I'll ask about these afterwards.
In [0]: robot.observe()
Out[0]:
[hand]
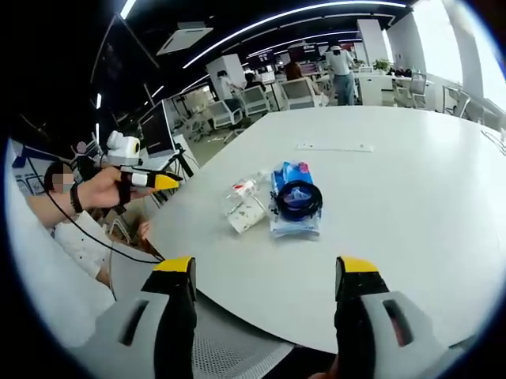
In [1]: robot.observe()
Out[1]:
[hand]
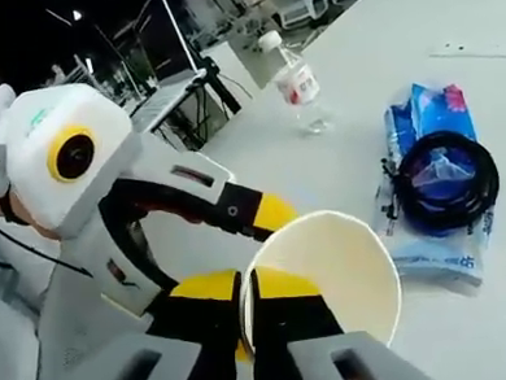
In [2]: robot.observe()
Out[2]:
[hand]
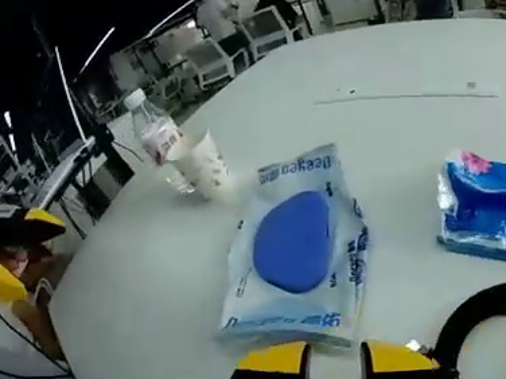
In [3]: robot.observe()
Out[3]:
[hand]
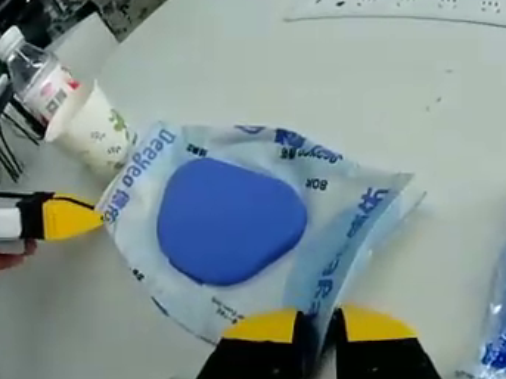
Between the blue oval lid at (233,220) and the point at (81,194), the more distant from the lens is the point at (81,194).
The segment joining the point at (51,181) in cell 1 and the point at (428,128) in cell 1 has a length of 33 cm.
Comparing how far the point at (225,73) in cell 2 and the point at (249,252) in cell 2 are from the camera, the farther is the point at (225,73) in cell 2.
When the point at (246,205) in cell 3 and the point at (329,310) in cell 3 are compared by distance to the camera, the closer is the point at (329,310) in cell 3.
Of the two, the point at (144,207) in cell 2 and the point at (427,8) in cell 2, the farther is the point at (427,8) in cell 2.
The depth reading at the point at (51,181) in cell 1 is 9 cm.
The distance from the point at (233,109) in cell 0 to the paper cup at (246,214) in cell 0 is 316 cm.
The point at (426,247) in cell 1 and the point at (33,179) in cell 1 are 27 cm apart.
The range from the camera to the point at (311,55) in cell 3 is 24 cm.
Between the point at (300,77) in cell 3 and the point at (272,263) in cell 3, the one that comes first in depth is the point at (272,263) in cell 3.
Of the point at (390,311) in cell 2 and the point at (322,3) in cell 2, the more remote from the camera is the point at (322,3) in cell 2.
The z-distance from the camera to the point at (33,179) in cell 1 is 9 cm.
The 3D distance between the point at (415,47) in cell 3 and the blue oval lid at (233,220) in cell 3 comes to 18 cm.
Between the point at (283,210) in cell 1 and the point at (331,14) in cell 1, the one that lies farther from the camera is the point at (331,14) in cell 1.
